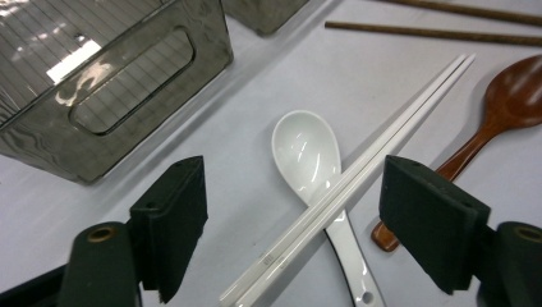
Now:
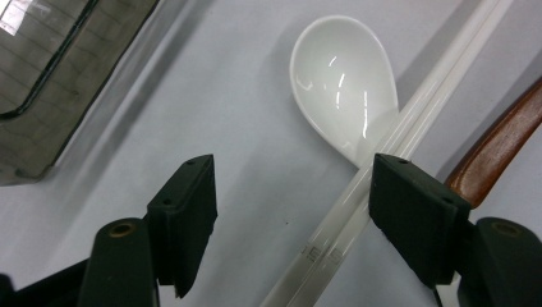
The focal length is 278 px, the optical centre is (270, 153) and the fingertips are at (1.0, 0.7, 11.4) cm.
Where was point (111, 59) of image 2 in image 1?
[163, 116]
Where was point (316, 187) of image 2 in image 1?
[280, 220]
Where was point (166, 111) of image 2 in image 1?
[189, 154]
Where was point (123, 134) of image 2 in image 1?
[155, 164]
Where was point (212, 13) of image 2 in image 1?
[233, 100]
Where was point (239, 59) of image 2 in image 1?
[244, 129]
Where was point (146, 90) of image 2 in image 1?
[179, 138]
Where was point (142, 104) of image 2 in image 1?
[174, 147]
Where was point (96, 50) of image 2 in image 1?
[156, 110]
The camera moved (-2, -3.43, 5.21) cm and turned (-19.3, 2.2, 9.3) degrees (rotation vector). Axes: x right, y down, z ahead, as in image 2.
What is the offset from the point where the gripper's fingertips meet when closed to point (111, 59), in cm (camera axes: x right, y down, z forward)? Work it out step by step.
In image 1: (163, 116)
Lens distortion: small
Without the rotation = (163, 116) rotated by (19.3, -2.2, -9.3) degrees = (126, 33)
Shift in y = 33 − 59 = -26 px
Pixels from centre = 33 − 153 = -120 px
Depth = (focal length × move down − pixels from centre × move ahead) / shift = (278 × (-3.43) − (-120) × 5.21) / (-26) = (-953.54 − (-625.2)) / (-26) = -328.34 / (-26) = 12.6 cm
Right of the camera = (x − centre x) × depth / focal length = (111 − 270) × 12.6 / 278 = -7.2 cm
Down from the camera = (y − centre y) × depth / focal length = (59 − 153) × 12.6 / 278 = -4.3 cm
From the fingertips = (right, down, depth) − fingertips = (-7.2, -4.3, 12.6) − (1.0, 0.7, 11.4) = (-8.2, -5.0, 1.2) cm
If I closed now, would that point be between the fingertips? no
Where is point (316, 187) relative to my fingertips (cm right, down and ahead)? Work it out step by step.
In image 1: (280, 220)
Lens distortion: small
Without the rotation = (280, 220) rotated by (19.3, -2.2, -9.3) degrees = (272, 124)
Shift in y = 124 − 187 = -63 px
Pixels from centre = 124 − 153 = -29 px
Depth = (focal length × move down − pixels from centre × move ahead) / shift = (278 × (-3.43) − (-29) × 5.21) / (-63) = (-953.54 − (-151.09)) / (-63) = -802.45 / (-63) = 12.7 cm
Right of the camera = (x − centre x) × depth / focal length = (316 − 270) × 12.7 / 278 = 2.1 cm
Down from the camera = (y − centre y) × depth / focal length = (187 − 153) × 12.7 / 278 = 1.6 cm
From the fingertips = (right, down, depth) − fingertips = (2.1, 1.6, 12.7) − (1.0, 0.7, 11.4) = (1.1, 0.9, 1.3) cm
If I closed now, would that point be between the fingertips? maybe
